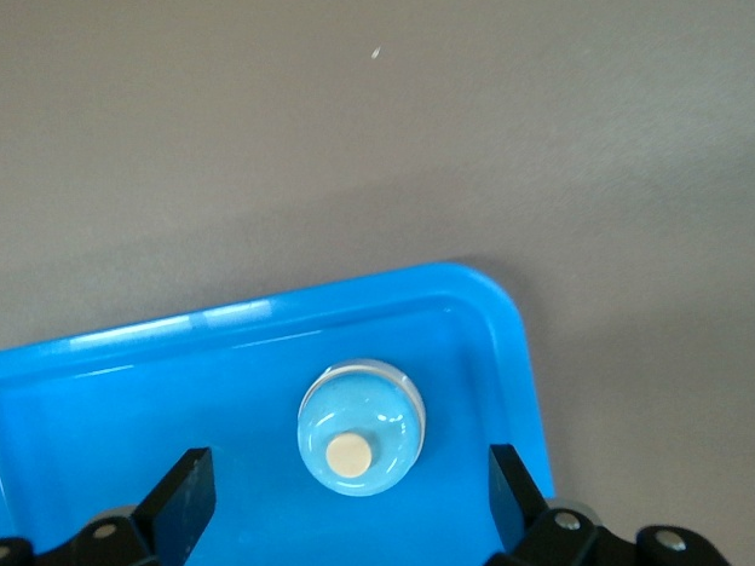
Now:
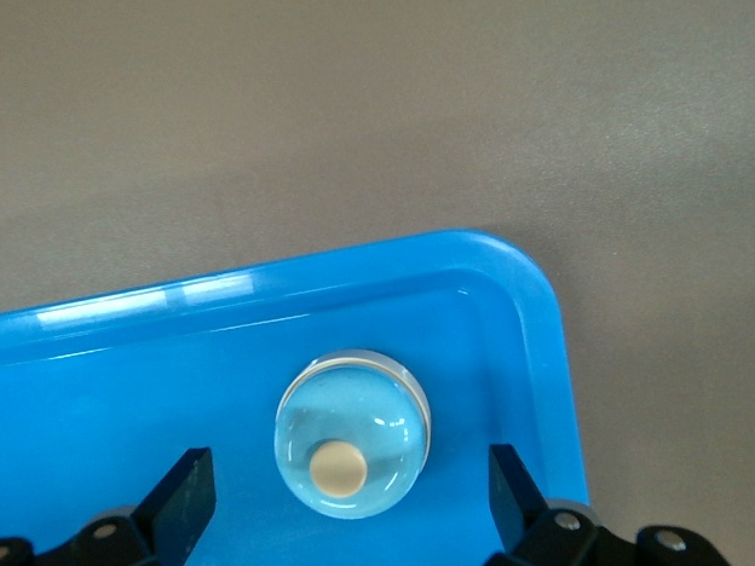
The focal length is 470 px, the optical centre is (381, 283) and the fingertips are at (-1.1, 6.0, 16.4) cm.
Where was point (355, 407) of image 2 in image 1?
[361, 406]
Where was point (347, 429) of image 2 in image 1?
[356, 424]
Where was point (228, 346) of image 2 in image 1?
[251, 358]
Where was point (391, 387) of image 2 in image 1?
[391, 390]
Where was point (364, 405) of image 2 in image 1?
[369, 405]
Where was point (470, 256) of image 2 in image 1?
[452, 285]
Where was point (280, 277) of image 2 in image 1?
[294, 303]
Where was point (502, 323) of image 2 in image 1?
[480, 336]
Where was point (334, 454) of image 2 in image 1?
[345, 444]
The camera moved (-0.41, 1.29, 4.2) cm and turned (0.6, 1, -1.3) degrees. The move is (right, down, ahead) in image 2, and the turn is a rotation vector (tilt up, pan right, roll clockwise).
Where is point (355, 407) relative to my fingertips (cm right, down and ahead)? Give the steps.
In image 1: (361, 406)
Lens distortion: small
Without the rotation = (361, 406) rotated by (-0.6, -1, 1.3) degrees = (350, 411)
Shift in x = 350 − 355 = -5 px, too small to triangulate
Depth ≈ 16.8 cm
Right of the camera = (x − centre x) × depth / focal length = (355 − 381) × 16.8 / 470 = -0.9 cm
Down from the camera = (y − centre y) × depth / focal length = (407 − 283) × 16.8 / 470 = 4.4 cm
From the fingertips = (right, down, depth) − fingertips = (-0.9, 4.4, 16.8) − (-1.1, 6.0, 16.4) = (0.2, -1.6, 0.4) cm
Between the fingers? maybe
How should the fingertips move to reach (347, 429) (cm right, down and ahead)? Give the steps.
In image 1: (356, 424)
Lens distortion: small
Without the rotation = (356, 424) rotated by (-0.6, -1, 1.3) degrees = (344, 429)
Shift in x = 344 − 347 = -3 px, too small to triangulate
Depth ≈ 16.5 cm
Right of the camera = (x − centre x) × depth / focal length = (347 − 381) × 16.5 / 470 = -1.2 cm
Down from the camera = (y − centre y) × depth / focal length = (429 − 283) × 16.5 / 470 = 5.1 cm
From the fingertips = (right, down, depth) − fingertips = (-1.2, 5.1, 16.5) − (-1.1, 6.0, 16.4) = (-0.1, -0.9, 0.1) cm
Between the fingers? yes
